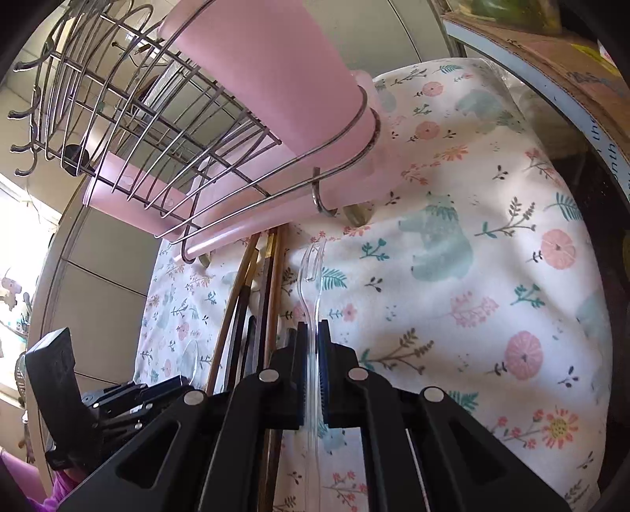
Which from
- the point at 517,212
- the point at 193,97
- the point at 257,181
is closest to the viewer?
the point at 517,212

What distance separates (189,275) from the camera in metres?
0.273

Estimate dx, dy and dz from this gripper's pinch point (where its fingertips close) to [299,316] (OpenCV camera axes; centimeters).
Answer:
(-1.1, -0.4, 3.2)

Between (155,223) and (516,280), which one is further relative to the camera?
(155,223)

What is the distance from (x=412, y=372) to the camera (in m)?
0.107

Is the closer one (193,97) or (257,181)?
(257,181)

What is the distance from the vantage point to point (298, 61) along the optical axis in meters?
0.076

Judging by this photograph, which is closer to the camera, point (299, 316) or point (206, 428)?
point (206, 428)

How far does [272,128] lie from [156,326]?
0.308 m

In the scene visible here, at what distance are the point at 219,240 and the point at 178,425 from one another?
0.571ft

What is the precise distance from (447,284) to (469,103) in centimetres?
14.7

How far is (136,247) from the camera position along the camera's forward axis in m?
0.776

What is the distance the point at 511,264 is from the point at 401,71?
8.81 inches

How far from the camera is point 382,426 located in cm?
5.5

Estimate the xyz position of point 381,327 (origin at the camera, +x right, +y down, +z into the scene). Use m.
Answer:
(0.037, 0.032, 0.127)

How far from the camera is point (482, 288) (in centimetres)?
10.1

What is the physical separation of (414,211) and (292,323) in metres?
0.109

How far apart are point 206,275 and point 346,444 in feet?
0.713

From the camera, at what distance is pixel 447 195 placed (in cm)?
13.1

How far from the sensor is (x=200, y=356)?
0.683ft

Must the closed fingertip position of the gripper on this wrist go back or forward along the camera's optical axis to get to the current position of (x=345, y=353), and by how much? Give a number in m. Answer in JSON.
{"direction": "back", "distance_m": 0.034}

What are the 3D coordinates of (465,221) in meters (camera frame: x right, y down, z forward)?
(0.089, -0.027, 0.120)

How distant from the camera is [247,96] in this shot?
9.4cm

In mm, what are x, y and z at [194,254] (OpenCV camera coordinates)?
(-125, -14, 234)

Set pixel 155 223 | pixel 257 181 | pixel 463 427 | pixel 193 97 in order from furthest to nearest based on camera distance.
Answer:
1. pixel 193 97
2. pixel 155 223
3. pixel 257 181
4. pixel 463 427

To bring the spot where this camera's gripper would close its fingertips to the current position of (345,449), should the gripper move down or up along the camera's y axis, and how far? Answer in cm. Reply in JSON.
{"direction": "down", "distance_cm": 6.3}

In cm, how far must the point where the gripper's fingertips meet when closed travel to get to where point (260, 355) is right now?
5.0
